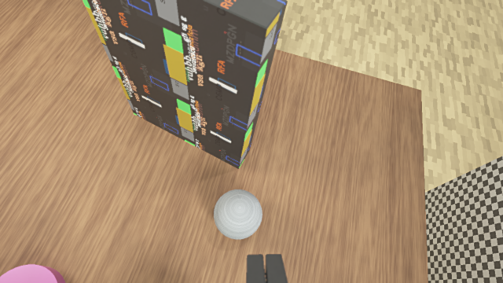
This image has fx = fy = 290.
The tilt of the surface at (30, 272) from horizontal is 0 deg.
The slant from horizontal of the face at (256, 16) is 0 deg.
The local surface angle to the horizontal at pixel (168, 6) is 90 deg.
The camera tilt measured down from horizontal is 62 deg.
